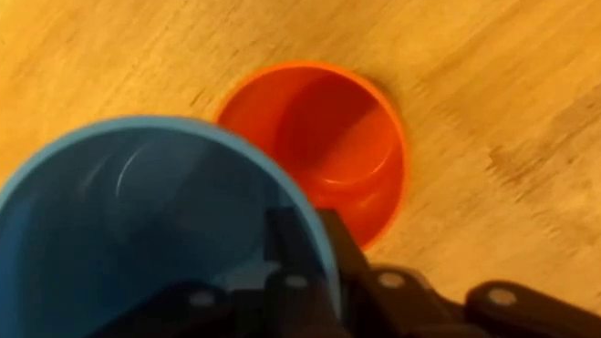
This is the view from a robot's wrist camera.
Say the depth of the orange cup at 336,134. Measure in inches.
around 12.7 inches
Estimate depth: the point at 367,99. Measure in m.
around 0.313 meters
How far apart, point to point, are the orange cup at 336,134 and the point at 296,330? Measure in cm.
around 22.1 centimeters
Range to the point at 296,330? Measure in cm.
around 10.6 centimeters
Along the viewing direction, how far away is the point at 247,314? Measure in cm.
around 12.4 centimeters
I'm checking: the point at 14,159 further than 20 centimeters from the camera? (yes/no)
yes
